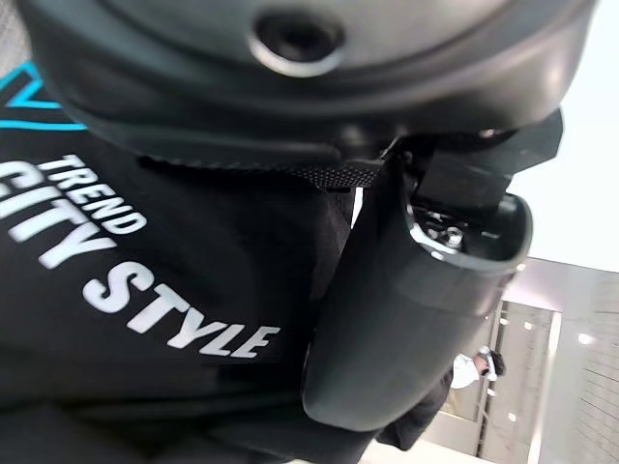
A string stretched from the spot at pixel (539, 161) to the spot at pixel (126, 203) would measure 0.143 m.
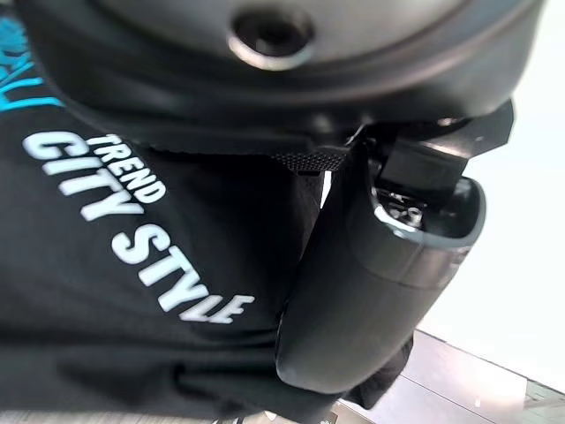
A string stretched from the spot at pixel (14, 81) to the spot at pixel (159, 309) would measure 0.135 m.
